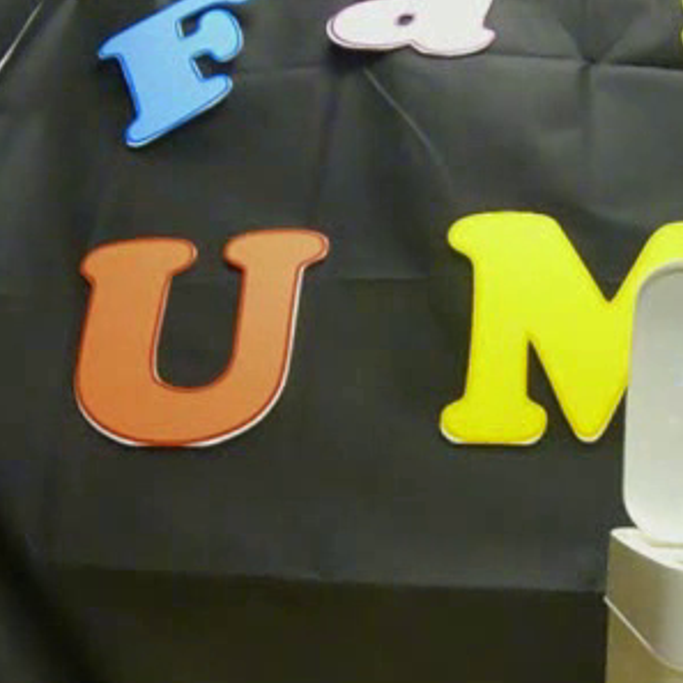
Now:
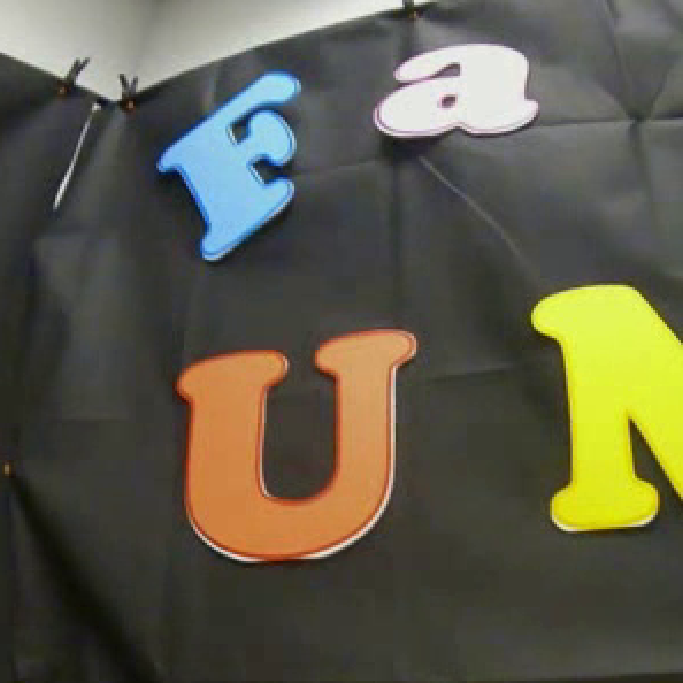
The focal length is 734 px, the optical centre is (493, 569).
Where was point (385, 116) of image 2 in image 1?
[338, 26]
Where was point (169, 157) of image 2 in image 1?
[111, 45]
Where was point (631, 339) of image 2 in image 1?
[543, 266]
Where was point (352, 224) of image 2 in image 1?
[284, 125]
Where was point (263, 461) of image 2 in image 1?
[158, 346]
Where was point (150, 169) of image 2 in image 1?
[90, 55]
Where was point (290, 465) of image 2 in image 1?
[186, 353]
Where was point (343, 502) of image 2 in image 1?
[234, 394]
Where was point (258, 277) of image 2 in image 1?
[179, 166]
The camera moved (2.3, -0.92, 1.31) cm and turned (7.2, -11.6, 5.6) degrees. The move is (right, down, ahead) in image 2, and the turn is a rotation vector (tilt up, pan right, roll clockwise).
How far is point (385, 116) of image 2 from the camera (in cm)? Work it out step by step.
Same point in image 1: (338, 26)
Lens distortion: too large to triangulate
Depth by eye ≈ 76.4 cm
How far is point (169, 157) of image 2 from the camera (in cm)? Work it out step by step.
Same point in image 1: (111, 45)
Lens distortion: too large to triangulate
Depth by eye ≈ 79.6 cm
